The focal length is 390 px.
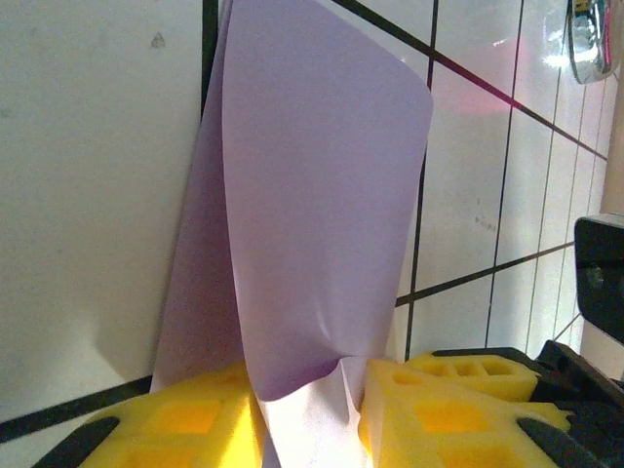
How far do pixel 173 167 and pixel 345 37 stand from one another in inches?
2.71

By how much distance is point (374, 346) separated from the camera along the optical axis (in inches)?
5.52

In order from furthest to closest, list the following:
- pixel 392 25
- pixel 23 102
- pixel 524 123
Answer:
pixel 524 123, pixel 392 25, pixel 23 102

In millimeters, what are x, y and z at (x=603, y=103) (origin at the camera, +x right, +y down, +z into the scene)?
(336, -152, 438)

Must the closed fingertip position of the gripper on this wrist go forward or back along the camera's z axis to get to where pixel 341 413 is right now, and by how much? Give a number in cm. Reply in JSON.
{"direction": "forward", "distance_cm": 1.7}

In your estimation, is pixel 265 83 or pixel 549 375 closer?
pixel 265 83

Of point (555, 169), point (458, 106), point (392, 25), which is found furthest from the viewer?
point (555, 169)

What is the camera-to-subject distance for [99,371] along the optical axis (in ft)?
0.252

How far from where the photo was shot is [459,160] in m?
0.183

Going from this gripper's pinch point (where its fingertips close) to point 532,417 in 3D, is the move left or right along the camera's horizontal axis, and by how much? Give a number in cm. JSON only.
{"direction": "right", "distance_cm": 3.6}

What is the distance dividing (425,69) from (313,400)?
0.418 feet

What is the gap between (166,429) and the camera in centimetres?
6.7

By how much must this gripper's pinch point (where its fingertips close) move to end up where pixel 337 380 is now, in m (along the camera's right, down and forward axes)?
(0.007, 0.007, 0.017)

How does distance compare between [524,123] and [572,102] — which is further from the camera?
[572,102]

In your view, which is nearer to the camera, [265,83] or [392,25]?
[265,83]

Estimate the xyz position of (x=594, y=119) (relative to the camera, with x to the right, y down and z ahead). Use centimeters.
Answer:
(30.6, -12.6, 41.1)

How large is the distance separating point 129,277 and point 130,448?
0.034m

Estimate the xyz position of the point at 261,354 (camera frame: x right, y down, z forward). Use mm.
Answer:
(-13, 31, 100)

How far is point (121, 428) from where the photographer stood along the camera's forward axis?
0.061 m

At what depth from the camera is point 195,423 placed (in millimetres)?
73

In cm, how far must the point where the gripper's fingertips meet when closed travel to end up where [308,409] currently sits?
1.5

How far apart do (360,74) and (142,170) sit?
75mm

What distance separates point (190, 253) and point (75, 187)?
2.7 centimetres

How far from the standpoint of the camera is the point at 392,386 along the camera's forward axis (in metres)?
0.075

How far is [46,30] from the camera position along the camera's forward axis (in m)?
0.064

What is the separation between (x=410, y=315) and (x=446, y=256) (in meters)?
0.037

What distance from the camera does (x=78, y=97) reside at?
0.224 ft
